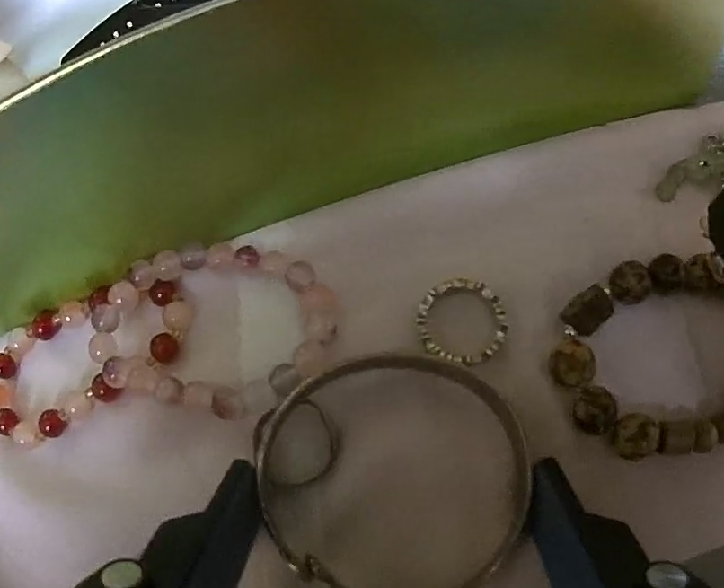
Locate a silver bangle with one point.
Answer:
(392, 487)

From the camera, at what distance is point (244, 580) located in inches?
4.34

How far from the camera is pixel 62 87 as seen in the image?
8.6 centimetres

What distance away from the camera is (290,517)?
11.6 centimetres

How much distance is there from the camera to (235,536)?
93mm

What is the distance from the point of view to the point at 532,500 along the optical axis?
0.356 feet

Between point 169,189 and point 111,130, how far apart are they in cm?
2.4

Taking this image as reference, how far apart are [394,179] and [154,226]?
6.4 centimetres

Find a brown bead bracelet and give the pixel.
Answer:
[671,355]

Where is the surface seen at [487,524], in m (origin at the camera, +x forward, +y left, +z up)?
(0.111, -0.027, -0.050)

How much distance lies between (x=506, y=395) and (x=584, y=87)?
8.6 cm

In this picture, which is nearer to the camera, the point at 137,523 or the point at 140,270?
the point at 137,523

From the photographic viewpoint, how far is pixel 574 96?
5.41 inches

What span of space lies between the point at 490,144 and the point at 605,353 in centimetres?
6.5

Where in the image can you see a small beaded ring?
(462, 319)

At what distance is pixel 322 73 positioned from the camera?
10.7 centimetres

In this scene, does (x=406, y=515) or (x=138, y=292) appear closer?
(x=406, y=515)

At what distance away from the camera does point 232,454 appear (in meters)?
0.123

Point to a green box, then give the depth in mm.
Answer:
(301, 117), 116 mm

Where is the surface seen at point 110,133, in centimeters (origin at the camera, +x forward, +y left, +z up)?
(10.0, 5.1, 3.3)

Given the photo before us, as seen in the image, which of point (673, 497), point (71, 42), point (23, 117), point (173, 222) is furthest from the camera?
point (71, 42)
